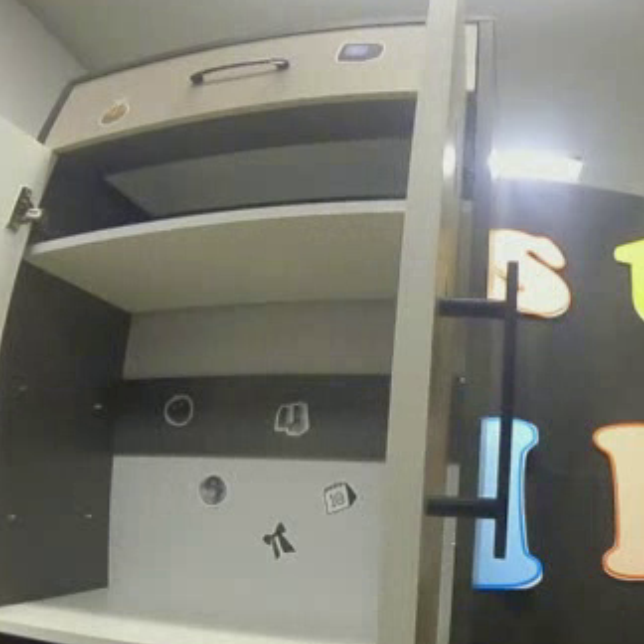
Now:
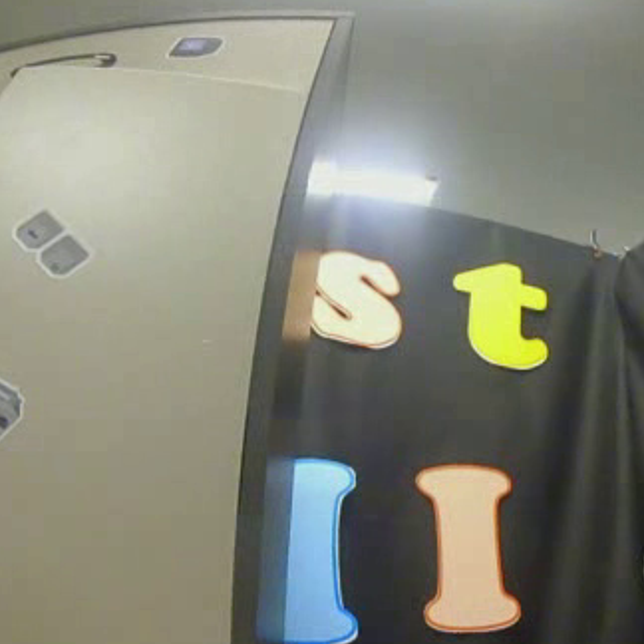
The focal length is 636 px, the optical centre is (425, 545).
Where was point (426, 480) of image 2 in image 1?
[602, 437]
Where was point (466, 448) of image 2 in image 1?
[638, 407]
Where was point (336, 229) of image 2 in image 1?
[500, 209]
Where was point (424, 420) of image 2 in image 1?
[598, 382]
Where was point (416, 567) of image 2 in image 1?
[595, 518]
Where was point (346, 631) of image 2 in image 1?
[532, 574]
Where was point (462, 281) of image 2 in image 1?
[622, 253]
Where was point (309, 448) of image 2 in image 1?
[494, 408]
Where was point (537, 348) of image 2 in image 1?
out of view
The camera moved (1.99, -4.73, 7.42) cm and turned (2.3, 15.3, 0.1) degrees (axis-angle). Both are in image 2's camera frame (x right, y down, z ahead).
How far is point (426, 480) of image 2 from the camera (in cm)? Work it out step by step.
Same point in image 1: (602, 437)
Lens distortion: too large to triangulate
Depth by eye ≈ 101.0 cm
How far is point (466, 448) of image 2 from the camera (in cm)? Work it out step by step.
Same point in image 1: (638, 407)
Lens distortion: too large to triangulate
Depth by eye ≈ 104.3 cm
